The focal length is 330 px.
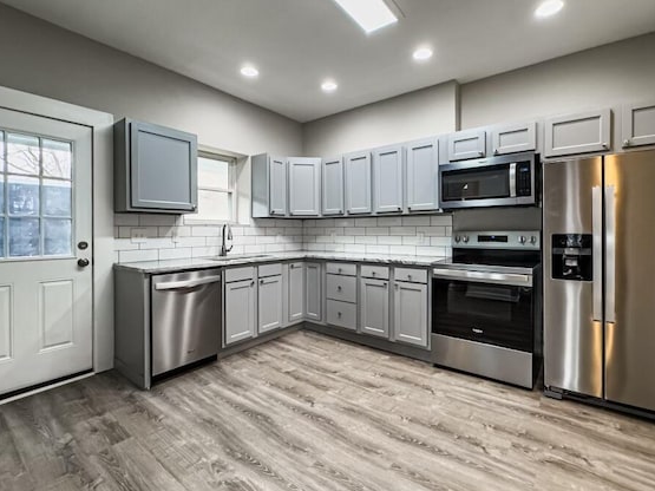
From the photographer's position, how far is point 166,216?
11.3 feet

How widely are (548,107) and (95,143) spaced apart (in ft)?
13.7

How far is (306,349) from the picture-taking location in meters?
3.59

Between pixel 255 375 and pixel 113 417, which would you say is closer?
pixel 113 417

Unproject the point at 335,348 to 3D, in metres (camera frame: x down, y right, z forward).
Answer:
(1.11, 0.09, 3.64)

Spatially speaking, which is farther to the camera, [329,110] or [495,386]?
[329,110]

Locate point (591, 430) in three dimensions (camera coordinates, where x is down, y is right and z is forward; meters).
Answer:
(1.17, 1.68, 2.12)

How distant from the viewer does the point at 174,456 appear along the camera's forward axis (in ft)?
6.29

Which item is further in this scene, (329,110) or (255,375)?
(329,110)

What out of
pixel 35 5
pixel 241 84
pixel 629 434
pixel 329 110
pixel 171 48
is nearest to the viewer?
pixel 629 434

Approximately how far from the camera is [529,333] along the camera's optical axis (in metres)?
2.60

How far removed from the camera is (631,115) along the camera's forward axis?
2.30 m

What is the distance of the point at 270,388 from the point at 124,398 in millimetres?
1077

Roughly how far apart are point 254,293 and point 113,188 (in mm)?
1637

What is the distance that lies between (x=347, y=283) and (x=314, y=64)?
234 cm

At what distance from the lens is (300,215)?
438 cm

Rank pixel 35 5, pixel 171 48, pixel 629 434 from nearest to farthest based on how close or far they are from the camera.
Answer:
pixel 629 434 < pixel 35 5 < pixel 171 48

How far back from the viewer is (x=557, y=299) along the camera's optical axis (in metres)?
2.47

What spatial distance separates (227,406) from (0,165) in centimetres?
241

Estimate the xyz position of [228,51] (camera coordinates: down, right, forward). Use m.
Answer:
(-1.79, -0.91, 3.05)

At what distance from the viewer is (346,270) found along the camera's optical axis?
3.83 m

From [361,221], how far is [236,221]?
63.6 inches

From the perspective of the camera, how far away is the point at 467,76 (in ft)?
11.4
